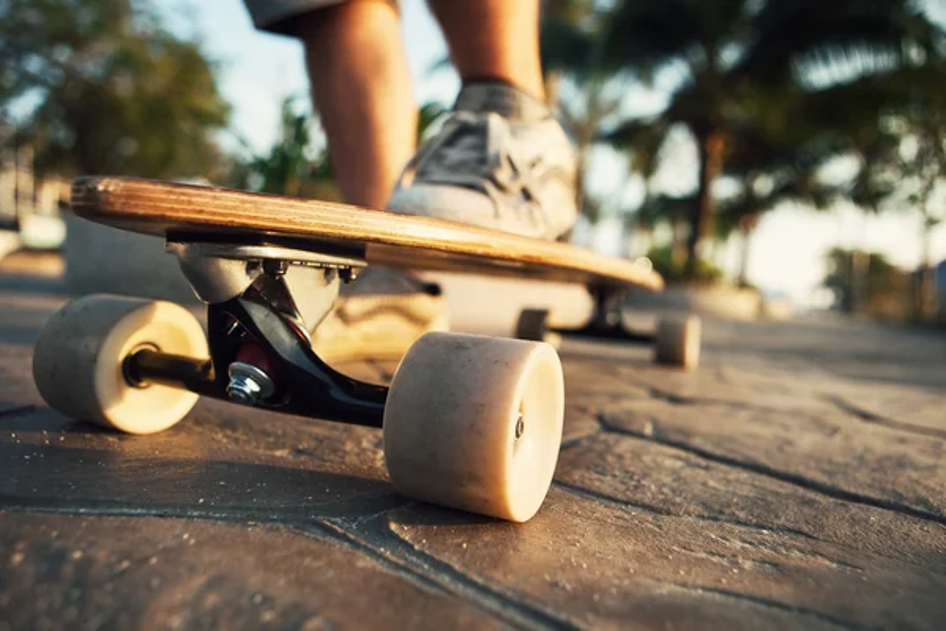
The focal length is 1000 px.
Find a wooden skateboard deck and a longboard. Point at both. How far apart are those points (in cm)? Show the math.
Wooden skateboard deck: pixel (342, 234), depth ≈ 67.3 cm
Longboard: pixel (275, 354), depth ≈ 70.5 cm
Difference across the image ≈ 9.7 cm
Depth difference = 70.5 - 67.3 = 3.2 cm
Total distance = √(difference across the image² + depth difference²) = √(9.7² + 3.2²) = 10.2 cm
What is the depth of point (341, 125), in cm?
105.1
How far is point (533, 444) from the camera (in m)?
0.70
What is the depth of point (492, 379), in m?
0.64
